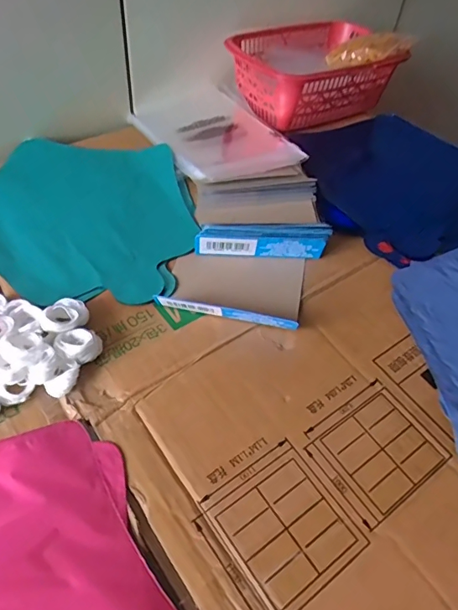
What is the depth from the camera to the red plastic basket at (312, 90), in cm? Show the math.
Edges: (235, 83), (409, 55)
Real size across the view: about 22.4 cm
Size in pixels = sqrt((409 - 235)^2 + (83 - 55)^2) = 176 px
Focal length: about 470 px
Depth = focal length * real size / size in pixels = 470 * 22.4 / 176 = 59.8 cm
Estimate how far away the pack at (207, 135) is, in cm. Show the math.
Edges: (129, 120), (307, 158)
Real size across the view: about 21.4 cm
Size in pixels = sqrt((307 - 129)^2 + (158 - 120)^2) = 182 px
Depth = focal length * real size / size in pixels = 470 * 21.4 / 182 = 55.3 cm
